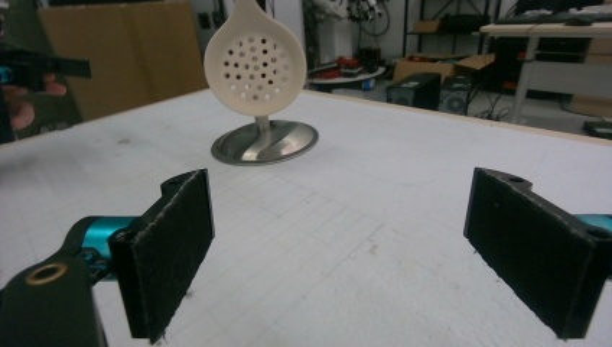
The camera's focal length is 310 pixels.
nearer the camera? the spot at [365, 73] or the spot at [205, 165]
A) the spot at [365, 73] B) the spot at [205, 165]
B)
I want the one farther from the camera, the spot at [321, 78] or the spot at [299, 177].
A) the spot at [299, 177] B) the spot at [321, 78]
B)
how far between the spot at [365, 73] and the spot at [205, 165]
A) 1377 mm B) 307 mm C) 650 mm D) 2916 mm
D)
